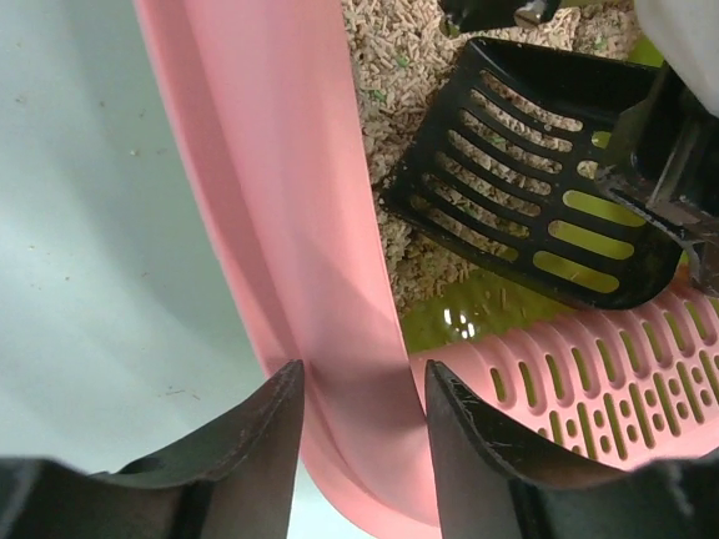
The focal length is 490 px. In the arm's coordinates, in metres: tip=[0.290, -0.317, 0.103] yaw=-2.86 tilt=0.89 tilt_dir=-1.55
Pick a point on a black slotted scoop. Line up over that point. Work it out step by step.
Black slotted scoop: at (493, 175)
Spot straight below the gripper: (362, 360)
Error right in the picture ≈ 0.081 m
Error up in the picture ≈ 0.074 m
Picture right, in the arm's axes = (cos(yaw), sin(yaw)) = (cos(-2.86), sin(-2.86)) = (-0.961, -0.278)
Picture up, in the arm's axes = (-sin(yaw), cos(yaw)) = (0.278, -0.961)
Move = error right × picture right + error up × picture up = 0.081 × (-0.961, -0.278) + 0.074 × (0.278, -0.961) = (-0.057, -0.094) m
Target = tip + move = (0.290, -0.317) + (-0.057, -0.094) = (0.233, -0.411) m
Distance to move = √((-0.057)² + (-0.094)²) = 0.110 m
Lined up to begin with (within 0.02 m)? 0.110 ≥ 0.02, so no
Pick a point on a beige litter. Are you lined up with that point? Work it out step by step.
Beige litter: at (402, 55)
Spot straight below the gripper: (362, 360)
Error right in the picture ≈ 0.035 m
Error up in the picture ≈ 0.122 m
Picture right, in the arm's axes = (cos(yaw), sin(yaw)) = (cos(-2.86), sin(-2.86)) = (-0.961, -0.278)
Picture up, in the arm's axes = (-sin(yaw), cos(yaw)) = (0.278, -0.961)
Move = error right × picture right + error up × picture up = 0.035 × (-0.961, -0.278) + 0.122 × (0.278, -0.961) = (0.000, -0.127) m
Target = tip + move = (0.290, -0.317) + (0.000, -0.127) = (0.290, -0.444) m
Distance to move = √(0.000² + (-0.127)²) = 0.127 m
Lined up (within 0.02 m)? 0.127 ≥ 0.02, so no
